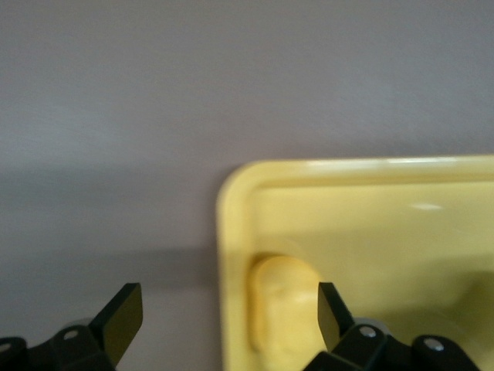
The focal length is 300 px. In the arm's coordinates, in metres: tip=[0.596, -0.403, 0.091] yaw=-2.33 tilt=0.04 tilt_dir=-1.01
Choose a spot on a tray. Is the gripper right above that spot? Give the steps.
Tray: pixel (397, 231)
Where the gripper would land: (235, 260)
Error right in the image ≈ 0.143 m
Error up in the image ≈ 0.017 m
Image right, in the arm's axes = (cos(yaw), sin(yaw)) = (cos(-2.33), sin(-2.33)) = (-0.688, -0.725)
Image up, in the arm's axes = (-sin(yaw), cos(yaw)) = (0.725, -0.688)
Move = error right * image right + error up * image up = 0.143 * (-0.688, -0.725) + 0.017 * (0.725, -0.688) = (-0.086, -0.115) m
Goal = tip + move = (0.596, -0.403) + (-0.086, -0.115) = (0.510, -0.518) m
Distance to move = sqrt((-0.086)^2 + (-0.115)^2) = 0.144 m
Lined up (within 0.02 m)? 0.144 >= 0.02, so no
